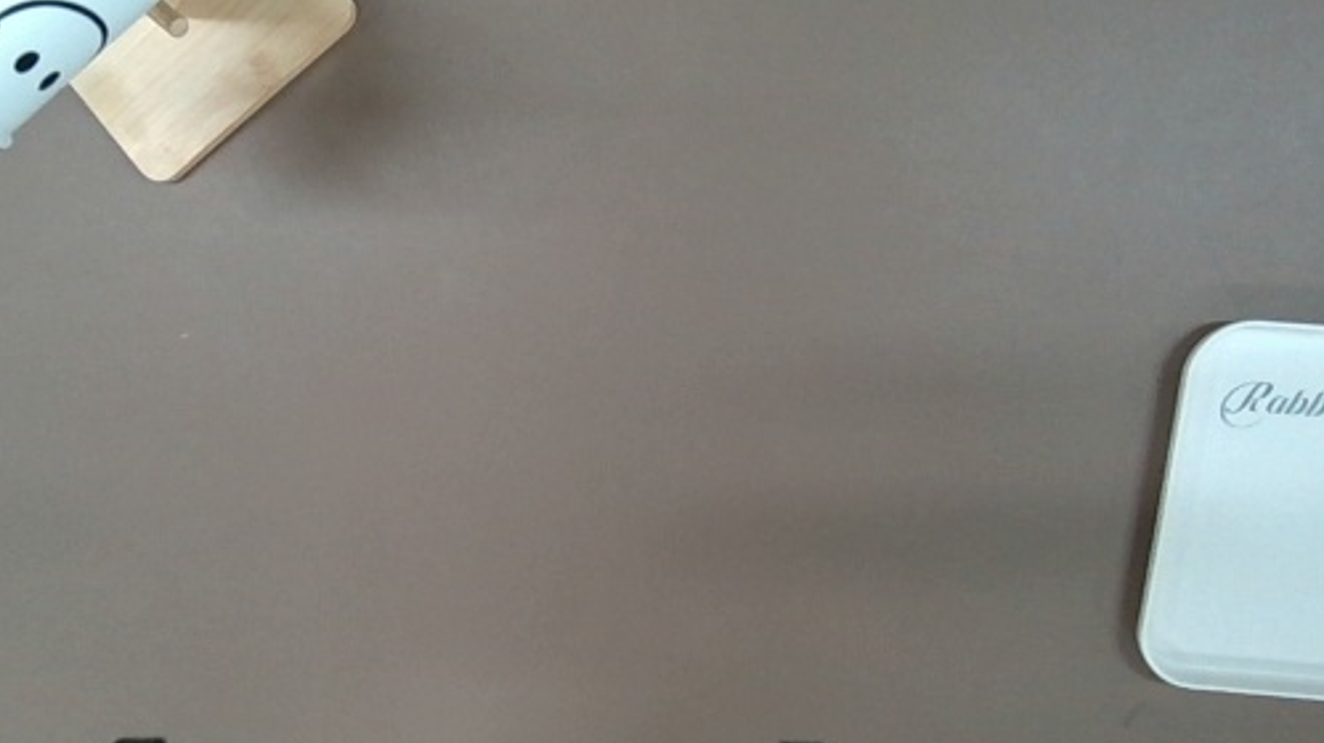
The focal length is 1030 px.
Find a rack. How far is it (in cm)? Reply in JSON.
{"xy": [213, 1], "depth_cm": 58.6}
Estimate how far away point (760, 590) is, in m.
0.630
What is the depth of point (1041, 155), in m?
0.578
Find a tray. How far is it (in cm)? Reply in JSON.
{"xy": [1277, 518], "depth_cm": 59.5}
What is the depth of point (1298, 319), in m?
0.582
